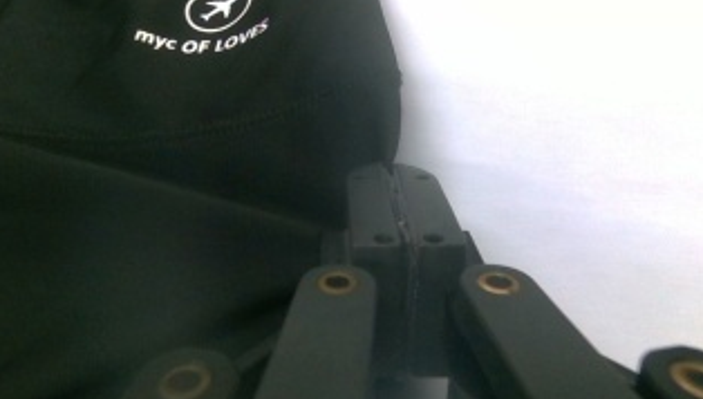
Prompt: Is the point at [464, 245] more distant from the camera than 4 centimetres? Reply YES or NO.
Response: YES

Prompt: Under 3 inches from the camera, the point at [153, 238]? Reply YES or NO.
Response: NO

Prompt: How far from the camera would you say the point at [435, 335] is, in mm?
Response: About 86 millimetres.

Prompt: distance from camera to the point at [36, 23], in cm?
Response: The point at [36, 23] sits about 19.7 centimetres away.

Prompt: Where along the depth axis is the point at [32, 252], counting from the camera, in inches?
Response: Maybe 5.5 inches.

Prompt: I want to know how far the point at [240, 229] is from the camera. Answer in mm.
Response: Estimated at 135 millimetres.

